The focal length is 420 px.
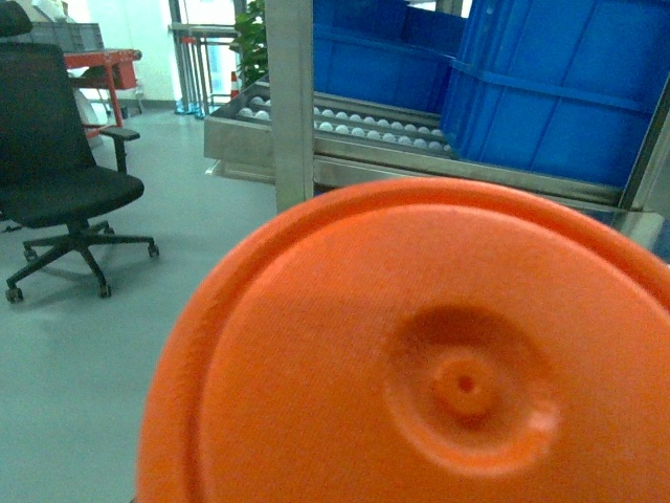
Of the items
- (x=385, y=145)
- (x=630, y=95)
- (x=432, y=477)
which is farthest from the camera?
(x=385, y=145)

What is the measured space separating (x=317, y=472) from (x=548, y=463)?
0.116 ft

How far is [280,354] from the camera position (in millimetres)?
71

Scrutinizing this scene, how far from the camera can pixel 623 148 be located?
76.8 cm

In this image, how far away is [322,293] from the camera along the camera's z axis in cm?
7.3

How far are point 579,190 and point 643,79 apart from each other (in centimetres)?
20.4

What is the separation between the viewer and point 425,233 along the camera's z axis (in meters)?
0.077

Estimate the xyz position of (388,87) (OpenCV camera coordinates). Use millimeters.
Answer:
(128, -486, 1178)

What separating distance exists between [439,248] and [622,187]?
899 millimetres

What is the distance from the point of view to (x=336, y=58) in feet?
3.713

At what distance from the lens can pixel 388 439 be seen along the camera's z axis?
67 millimetres

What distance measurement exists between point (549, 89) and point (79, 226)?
1945mm

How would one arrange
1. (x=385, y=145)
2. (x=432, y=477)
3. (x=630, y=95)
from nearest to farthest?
1. (x=432, y=477)
2. (x=630, y=95)
3. (x=385, y=145)

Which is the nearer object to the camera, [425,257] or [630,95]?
[425,257]

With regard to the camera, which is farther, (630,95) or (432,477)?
(630,95)

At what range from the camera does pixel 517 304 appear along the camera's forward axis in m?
0.071

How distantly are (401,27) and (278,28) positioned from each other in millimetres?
767

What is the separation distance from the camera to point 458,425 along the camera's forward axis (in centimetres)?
6.8

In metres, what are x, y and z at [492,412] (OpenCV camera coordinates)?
(0.024, 0.025, 0.068)

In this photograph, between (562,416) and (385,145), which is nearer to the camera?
(562,416)

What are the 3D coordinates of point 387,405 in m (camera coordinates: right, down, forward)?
(0.007, 0.023, 0.069)

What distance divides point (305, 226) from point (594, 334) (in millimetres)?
53

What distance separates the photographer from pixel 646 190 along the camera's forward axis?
28.38 inches
